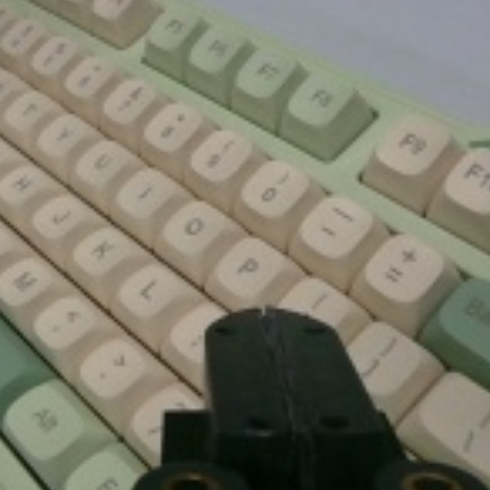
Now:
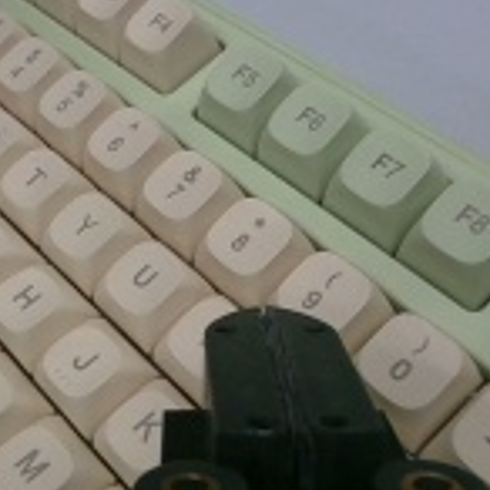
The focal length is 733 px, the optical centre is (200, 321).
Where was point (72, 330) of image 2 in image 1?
[52, 201]
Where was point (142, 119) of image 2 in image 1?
[102, 62]
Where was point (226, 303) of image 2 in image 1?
[157, 172]
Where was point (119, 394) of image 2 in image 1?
[84, 235]
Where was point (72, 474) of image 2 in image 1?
[51, 285]
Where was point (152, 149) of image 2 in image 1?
[109, 81]
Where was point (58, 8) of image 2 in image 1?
out of view
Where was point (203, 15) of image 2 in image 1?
out of view
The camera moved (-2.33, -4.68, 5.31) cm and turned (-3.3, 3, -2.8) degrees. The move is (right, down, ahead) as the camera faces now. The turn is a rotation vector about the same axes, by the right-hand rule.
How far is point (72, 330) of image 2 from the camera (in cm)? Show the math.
Match in image 1: (52, 201)
Lens distortion: small
Without the rotation = (52, 201) rotated by (3.3, -3, 2.8) degrees = (17, 147)
Disparity in y = 147 − 330 = -183 px
Pixels from centre = 147 − 321 = -174 px
Depth = (focal length × move down − pixels from centre × move ahead) / disparity = (733 × (-4.68) − (-174) × 5.31) / (-183) = (-3430.44 − (-923.94)) / (-183) = -2506.5 / (-183) = 13.7 cm
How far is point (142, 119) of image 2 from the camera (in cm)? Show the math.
Match in image 1: (102, 62)
Lens distortion: small
Without the rotation = (102, 62) rotated by (3.3, -3, 2.8) degrees = (74, 6)
Disparity in y = 6 − 119 = -113 px
Pixels from centre = 6 − 321 = -315 px
Depth = (focal length × move down − pixels from centre × move ahead) / disparity = (733 × (-4.68) − (-315) × 5.31) / (-113) = (-3430.44 − (-1672.65)) / (-113) = -1757.79 / (-113) = 15.6 cm
